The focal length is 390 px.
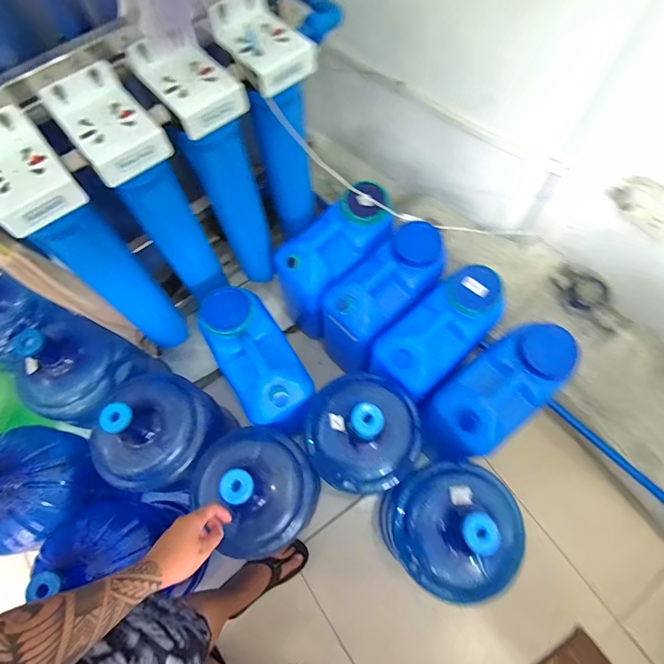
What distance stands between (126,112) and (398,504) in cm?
84.5

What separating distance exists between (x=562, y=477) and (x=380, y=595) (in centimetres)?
56.5

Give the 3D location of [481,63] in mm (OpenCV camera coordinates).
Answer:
(332, -596, 875)

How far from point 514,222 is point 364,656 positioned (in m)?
1.188

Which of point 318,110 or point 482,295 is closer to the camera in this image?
point 482,295

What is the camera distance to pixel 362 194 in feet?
3.089

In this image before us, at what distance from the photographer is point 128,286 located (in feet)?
3.410

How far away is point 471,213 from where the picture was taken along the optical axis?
1.158m

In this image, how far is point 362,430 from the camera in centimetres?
70.9

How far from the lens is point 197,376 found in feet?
3.949

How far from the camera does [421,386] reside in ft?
2.892

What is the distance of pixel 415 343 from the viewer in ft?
2.820

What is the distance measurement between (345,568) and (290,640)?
0.209 m

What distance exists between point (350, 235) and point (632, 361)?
0.777 m

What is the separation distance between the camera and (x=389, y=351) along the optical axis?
880 millimetres

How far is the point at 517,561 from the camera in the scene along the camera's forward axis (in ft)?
2.418

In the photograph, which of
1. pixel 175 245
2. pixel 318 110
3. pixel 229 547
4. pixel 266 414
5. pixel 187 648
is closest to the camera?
pixel 187 648

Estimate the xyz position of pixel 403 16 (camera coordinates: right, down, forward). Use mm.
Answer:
(161, -712, 888)

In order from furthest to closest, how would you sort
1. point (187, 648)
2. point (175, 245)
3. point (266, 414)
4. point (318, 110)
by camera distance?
point (318, 110) > point (175, 245) > point (266, 414) > point (187, 648)

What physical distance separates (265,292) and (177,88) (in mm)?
680

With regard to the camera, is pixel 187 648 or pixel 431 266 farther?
pixel 431 266

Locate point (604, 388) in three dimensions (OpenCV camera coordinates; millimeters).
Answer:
(719, 149, 1041)
